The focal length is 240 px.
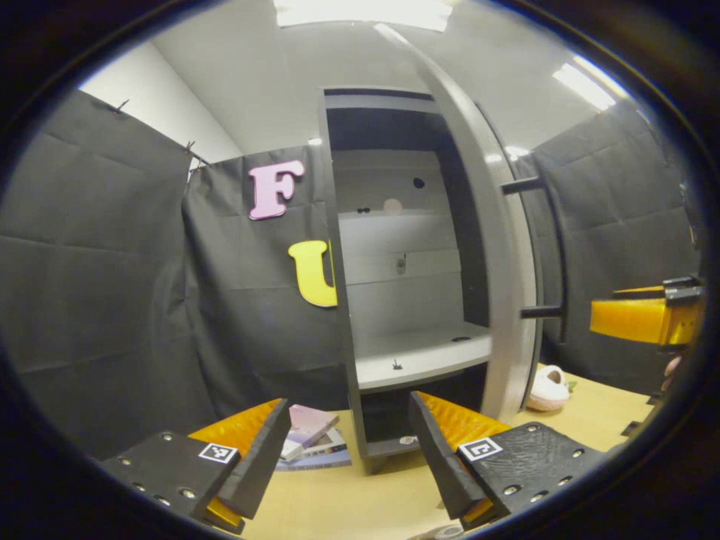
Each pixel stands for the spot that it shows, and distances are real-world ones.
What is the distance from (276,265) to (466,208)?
0.747 meters

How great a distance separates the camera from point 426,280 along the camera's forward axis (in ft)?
2.217

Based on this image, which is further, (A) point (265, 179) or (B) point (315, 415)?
(A) point (265, 179)

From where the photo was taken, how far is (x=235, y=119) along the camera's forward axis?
181.2cm

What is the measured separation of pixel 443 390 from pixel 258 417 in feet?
2.146

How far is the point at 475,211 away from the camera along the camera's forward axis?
22.76 inches

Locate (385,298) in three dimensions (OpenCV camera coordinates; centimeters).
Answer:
(7.0, 8.8, 65.4)

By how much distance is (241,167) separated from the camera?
101.2cm

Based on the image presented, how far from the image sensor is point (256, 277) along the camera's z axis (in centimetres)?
91.7

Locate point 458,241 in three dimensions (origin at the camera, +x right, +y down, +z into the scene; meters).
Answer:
(0.305, -0.099, 0.693)

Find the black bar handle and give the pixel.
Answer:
(562, 256)

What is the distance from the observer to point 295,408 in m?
0.626

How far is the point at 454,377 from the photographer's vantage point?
0.668 meters

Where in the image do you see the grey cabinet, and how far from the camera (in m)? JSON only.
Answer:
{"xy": [404, 225], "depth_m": 0.682}

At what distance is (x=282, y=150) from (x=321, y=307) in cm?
91.7

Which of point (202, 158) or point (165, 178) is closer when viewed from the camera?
point (165, 178)

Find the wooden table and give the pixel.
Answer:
(343, 495)

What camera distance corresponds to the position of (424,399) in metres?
0.134

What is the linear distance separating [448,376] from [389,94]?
3.056 ft

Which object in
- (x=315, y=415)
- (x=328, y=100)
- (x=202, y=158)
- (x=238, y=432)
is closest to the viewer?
(x=238, y=432)
